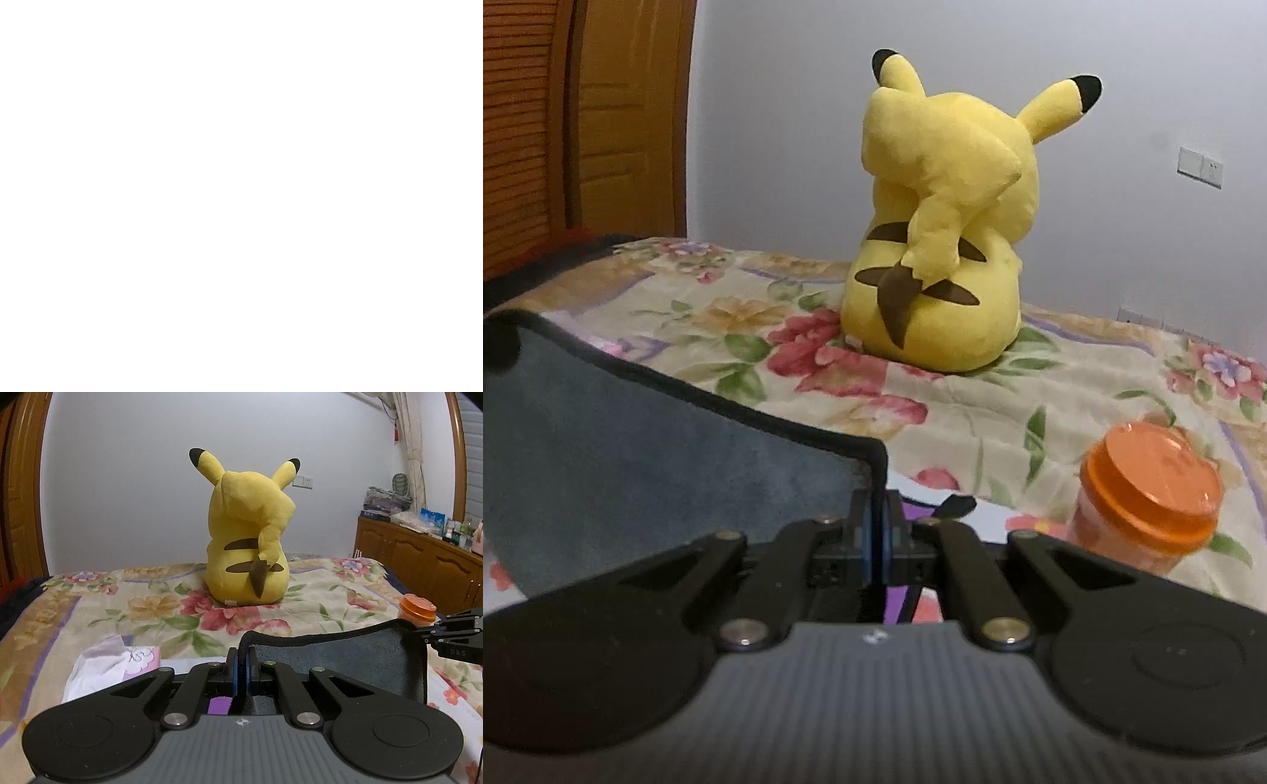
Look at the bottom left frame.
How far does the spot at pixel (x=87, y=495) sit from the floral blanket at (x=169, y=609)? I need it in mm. Around 1289 mm.
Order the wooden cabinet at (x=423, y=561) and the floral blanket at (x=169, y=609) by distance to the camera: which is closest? The floral blanket.
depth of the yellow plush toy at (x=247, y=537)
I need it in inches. Around 22 in.
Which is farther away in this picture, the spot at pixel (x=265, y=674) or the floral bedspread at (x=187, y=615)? The floral bedspread at (x=187, y=615).
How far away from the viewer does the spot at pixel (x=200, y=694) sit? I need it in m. Around 0.07 m.
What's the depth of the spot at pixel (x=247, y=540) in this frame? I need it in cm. Around 55 cm.
